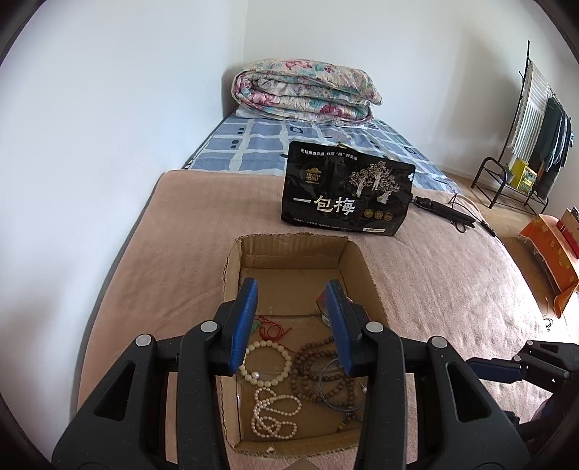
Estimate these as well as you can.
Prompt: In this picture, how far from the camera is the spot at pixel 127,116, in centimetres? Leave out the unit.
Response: 28.6

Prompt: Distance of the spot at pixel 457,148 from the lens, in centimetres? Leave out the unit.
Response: 157.0

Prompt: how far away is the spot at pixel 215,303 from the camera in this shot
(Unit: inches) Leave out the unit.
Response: 10.9

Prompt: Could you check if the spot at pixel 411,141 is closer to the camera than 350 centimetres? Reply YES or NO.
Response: YES

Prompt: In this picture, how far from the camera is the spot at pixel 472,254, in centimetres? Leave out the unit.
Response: 40.7

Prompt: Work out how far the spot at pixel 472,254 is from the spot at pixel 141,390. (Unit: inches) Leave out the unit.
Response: 24.0

